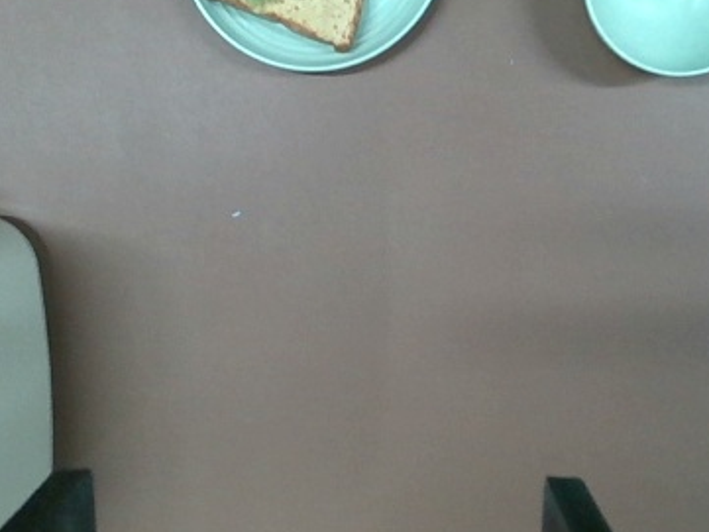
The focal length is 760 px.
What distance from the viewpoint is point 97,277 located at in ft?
2.022

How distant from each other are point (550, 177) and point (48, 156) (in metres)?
0.395

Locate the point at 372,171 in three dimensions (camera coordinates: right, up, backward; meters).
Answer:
(0.014, 0.073, -0.589)

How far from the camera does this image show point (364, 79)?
0.578 meters

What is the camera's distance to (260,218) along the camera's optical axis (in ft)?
1.968

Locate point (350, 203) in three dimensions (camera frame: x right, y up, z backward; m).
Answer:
(-0.003, 0.049, -0.593)

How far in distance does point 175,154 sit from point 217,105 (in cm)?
5.1

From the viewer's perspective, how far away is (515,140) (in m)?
0.578

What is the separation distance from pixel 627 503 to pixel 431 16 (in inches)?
16.39

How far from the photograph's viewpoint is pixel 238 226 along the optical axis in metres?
0.602

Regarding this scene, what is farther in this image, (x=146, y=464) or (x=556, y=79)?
(x=146, y=464)

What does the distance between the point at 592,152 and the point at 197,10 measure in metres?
0.322

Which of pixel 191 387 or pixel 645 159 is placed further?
pixel 191 387

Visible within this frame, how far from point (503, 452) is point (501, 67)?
30.4 cm

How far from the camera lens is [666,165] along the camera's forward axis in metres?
0.574

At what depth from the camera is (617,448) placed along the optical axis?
2.001 feet

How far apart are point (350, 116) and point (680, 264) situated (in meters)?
0.280

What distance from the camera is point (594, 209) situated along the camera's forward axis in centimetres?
58.2

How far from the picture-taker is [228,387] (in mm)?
623

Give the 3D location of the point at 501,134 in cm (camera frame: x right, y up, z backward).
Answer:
(11.3, 10.1, -57.8)

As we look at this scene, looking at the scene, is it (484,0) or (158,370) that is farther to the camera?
(158,370)
